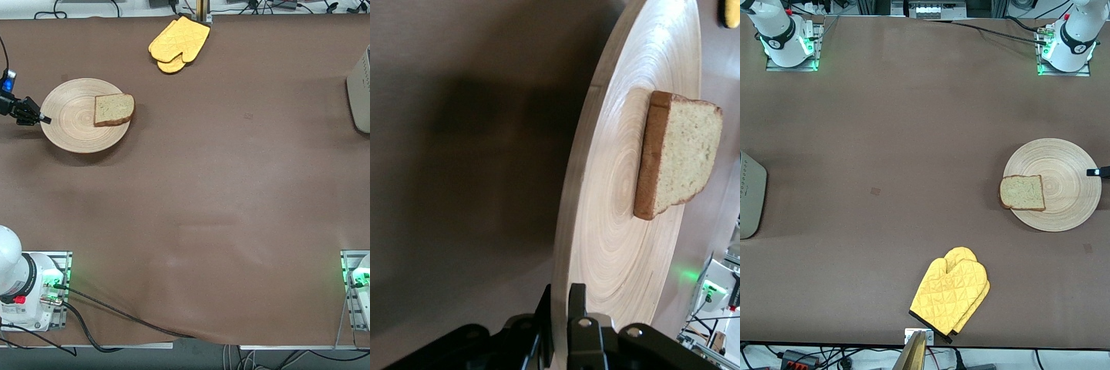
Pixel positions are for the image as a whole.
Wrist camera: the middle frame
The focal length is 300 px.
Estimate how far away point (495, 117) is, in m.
0.160
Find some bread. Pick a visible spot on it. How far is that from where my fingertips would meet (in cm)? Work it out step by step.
Where the fingertips would meet: pixel (564, 301), depth ≈ 16.4 cm
Bread: pixel (677, 154), depth ≈ 26.8 cm
Ahead = object depth − fingertip depth = 26.8 − 16.4 = 10.4 cm
Right of the fingertips ≈ 9.5 cm
Down from the fingertips ≈ -9.3 cm
Total distance = √(ahead² + right² + down²) = √(10.4² + 9.5² + (-9.3)²) = 16.9 cm
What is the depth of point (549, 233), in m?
0.234
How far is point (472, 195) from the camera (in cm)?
16.3
